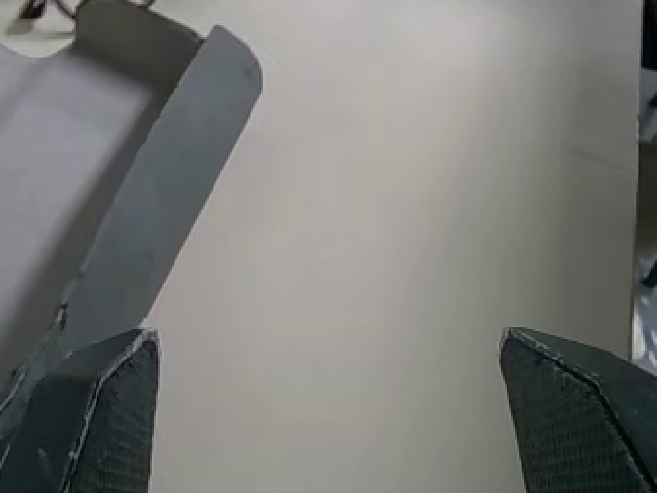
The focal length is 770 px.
Relative to the camera, the surface at (297, 341) sits at a depth of 7.5 inches.
The estimated depth of the surface at (320, 423) from the camera is 6.9 inches.
Going straight from the surface at (523, 143) to the surface at (570, 281) covers 2.2 inches.
By my estimate, the surface at (283, 445) is 6.7 inches from the camera.
